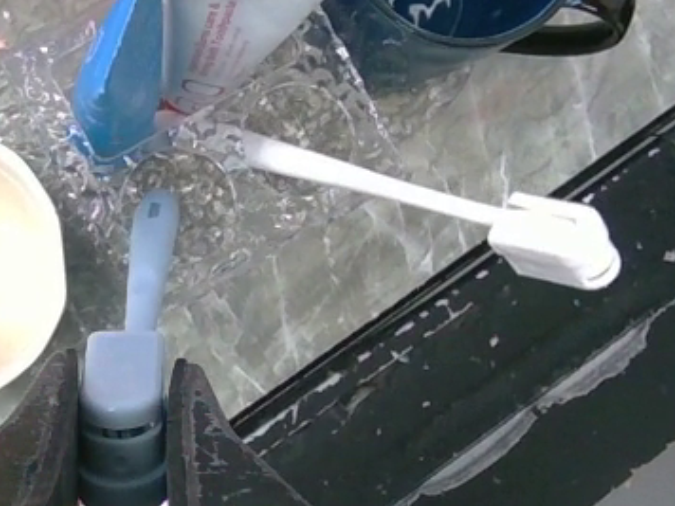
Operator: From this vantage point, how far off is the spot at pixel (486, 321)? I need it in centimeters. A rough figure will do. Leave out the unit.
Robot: 38
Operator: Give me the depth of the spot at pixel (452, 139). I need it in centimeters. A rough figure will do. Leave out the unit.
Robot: 38
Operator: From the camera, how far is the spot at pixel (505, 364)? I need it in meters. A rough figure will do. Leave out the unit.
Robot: 0.38
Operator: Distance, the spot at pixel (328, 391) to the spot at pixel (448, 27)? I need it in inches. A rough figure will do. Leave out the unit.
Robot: 6
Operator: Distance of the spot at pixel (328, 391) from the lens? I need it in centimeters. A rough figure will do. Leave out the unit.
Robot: 36
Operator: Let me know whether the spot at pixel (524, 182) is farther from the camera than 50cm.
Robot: No
